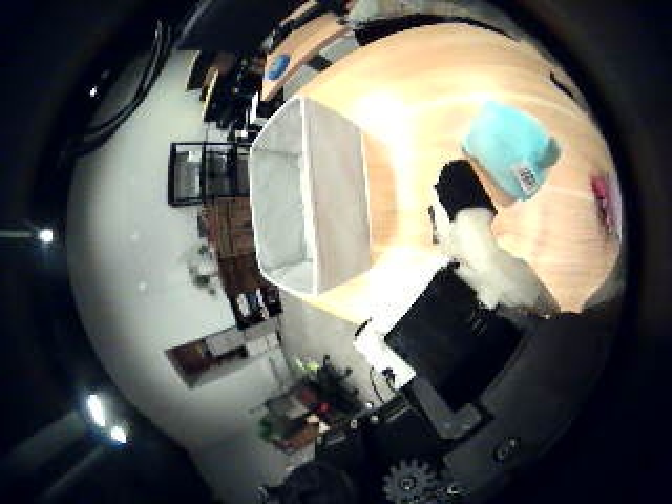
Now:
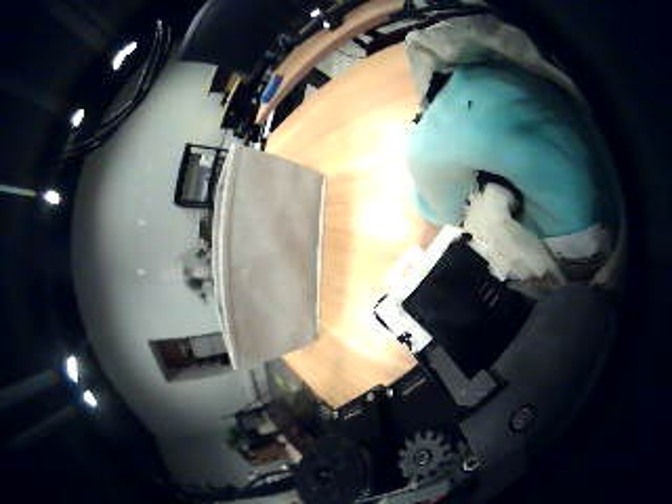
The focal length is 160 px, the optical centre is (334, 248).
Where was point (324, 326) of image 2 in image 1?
[378, 249]
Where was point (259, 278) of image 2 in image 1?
[334, 198]
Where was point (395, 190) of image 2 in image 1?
[425, 129]
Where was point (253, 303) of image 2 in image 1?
[331, 220]
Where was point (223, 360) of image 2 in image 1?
[242, 353]
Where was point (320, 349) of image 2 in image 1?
[375, 275]
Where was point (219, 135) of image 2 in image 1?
[202, 129]
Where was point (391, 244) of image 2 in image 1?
[429, 163]
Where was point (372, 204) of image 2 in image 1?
[409, 140]
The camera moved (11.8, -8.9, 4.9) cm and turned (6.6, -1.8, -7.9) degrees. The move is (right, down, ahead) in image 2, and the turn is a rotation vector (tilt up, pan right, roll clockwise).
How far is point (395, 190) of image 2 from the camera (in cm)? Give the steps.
Match in image 1: (425, 129)
Lens distortion: too large to triangulate
Estimated depth ~ 18.1 cm
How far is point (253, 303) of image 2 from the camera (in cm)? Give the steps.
Match in image 1: (331, 220)
Lens distortion: too large to triangulate
Estimated depth ~ 19.7 cm
